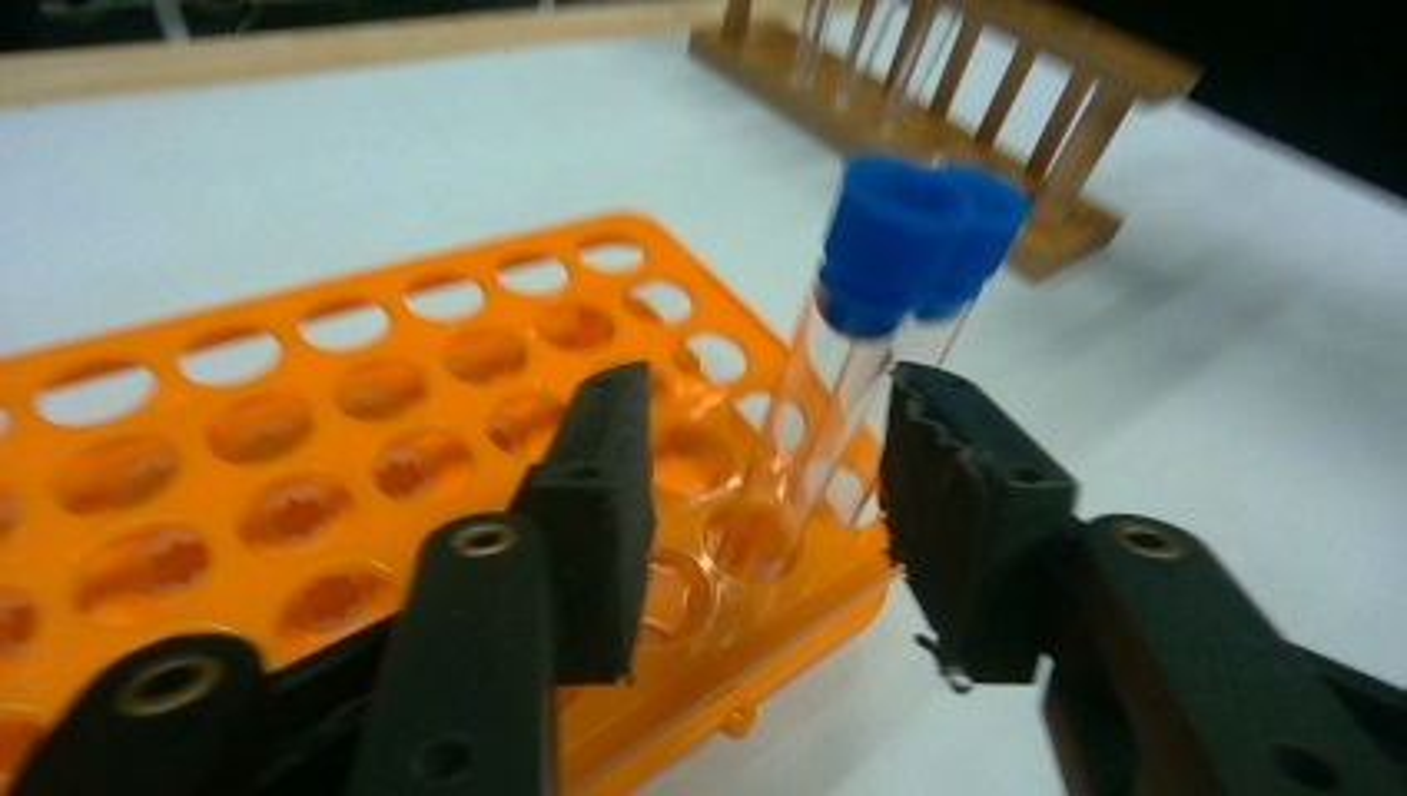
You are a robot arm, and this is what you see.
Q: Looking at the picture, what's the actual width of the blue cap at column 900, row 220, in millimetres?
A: roughly 14 mm
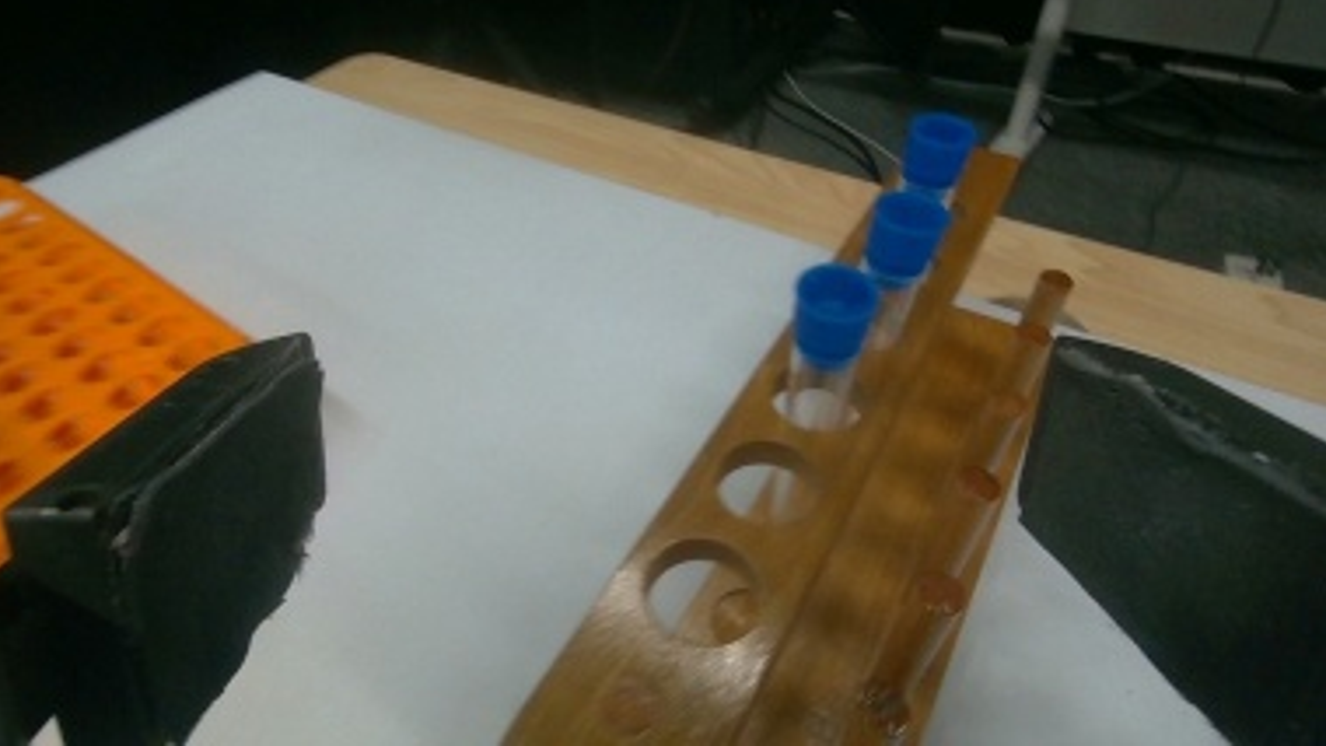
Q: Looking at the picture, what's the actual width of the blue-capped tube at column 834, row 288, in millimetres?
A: roughly 12 mm
